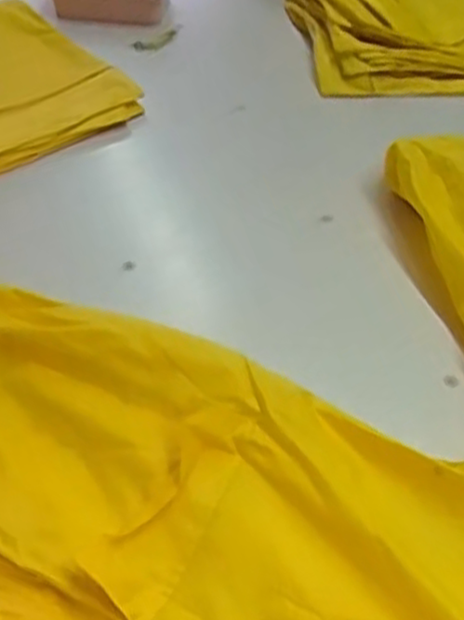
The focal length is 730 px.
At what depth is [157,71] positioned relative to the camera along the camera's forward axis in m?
0.997

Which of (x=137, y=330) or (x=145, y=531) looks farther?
(x=137, y=330)

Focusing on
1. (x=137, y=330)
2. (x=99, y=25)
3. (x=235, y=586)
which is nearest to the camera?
(x=235, y=586)

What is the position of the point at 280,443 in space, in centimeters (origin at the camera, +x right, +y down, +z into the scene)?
(3.8, 10.4, 56.0)

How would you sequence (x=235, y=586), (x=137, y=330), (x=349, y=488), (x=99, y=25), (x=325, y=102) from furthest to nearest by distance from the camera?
1. (x=99, y=25)
2. (x=325, y=102)
3. (x=137, y=330)
4. (x=349, y=488)
5. (x=235, y=586)

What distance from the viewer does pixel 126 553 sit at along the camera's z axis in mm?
506

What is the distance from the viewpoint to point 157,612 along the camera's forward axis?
1.541ft

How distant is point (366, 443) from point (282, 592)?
0.443ft

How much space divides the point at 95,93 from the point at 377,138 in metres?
0.353

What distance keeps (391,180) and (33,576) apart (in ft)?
1.778

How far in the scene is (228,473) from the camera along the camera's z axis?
1.778ft

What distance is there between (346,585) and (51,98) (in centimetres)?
68.4

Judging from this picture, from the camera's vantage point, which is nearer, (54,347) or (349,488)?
(349,488)

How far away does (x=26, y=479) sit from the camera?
21.55 inches

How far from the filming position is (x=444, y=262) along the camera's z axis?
27.39 inches

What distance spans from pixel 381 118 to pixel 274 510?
1.884 feet

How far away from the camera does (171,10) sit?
3.705 feet

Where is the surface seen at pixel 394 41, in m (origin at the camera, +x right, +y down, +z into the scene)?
(0.226, -0.371, 1.018)

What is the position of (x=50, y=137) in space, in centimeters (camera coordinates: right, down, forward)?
(-21.0, -19.9, 86.3)

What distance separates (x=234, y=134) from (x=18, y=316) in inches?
15.62

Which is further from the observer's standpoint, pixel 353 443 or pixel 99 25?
pixel 99 25

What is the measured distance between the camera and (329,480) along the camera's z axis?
54.0 centimetres

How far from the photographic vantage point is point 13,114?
88.6 centimetres
